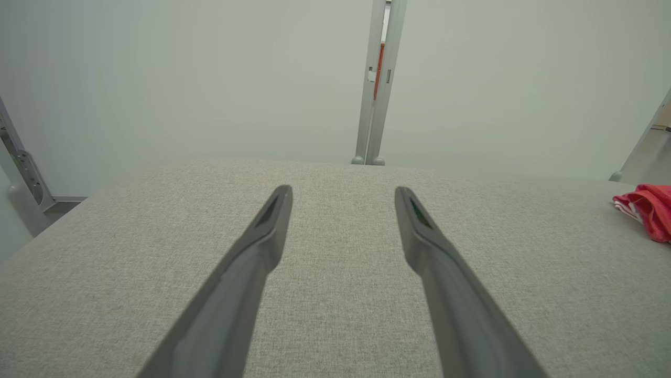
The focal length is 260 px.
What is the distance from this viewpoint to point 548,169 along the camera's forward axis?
890mm

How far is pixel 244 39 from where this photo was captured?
0.638m

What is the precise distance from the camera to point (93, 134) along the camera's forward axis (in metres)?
0.718

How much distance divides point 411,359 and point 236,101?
71.4 cm

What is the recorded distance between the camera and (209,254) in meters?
0.262

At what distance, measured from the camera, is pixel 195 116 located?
721mm

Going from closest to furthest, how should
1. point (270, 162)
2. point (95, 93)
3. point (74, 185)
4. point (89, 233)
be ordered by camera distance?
point (89, 233)
point (270, 162)
point (95, 93)
point (74, 185)

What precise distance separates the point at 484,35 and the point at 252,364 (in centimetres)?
84.4

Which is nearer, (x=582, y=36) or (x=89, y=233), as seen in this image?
(x=89, y=233)

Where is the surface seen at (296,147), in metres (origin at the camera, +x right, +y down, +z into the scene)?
(-0.118, -0.102, 0.792)

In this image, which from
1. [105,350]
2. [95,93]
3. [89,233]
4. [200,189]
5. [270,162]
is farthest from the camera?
[95,93]

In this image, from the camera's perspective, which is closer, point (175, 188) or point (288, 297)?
point (288, 297)

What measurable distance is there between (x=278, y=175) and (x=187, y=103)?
475 mm

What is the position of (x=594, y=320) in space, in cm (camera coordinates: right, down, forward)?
(24.1, 13.0, 22.4)

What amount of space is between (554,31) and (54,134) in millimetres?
1440

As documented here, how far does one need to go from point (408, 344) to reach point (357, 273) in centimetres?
7.4

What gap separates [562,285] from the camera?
255 millimetres

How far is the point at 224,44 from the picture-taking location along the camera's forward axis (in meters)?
0.641

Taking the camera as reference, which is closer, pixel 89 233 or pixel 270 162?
pixel 89 233

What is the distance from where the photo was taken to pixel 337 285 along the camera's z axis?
240 millimetres

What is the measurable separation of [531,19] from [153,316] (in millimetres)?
968

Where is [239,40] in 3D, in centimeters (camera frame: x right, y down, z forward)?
(-24.1, -35.3, 63.9)

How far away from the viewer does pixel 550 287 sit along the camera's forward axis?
0.824ft
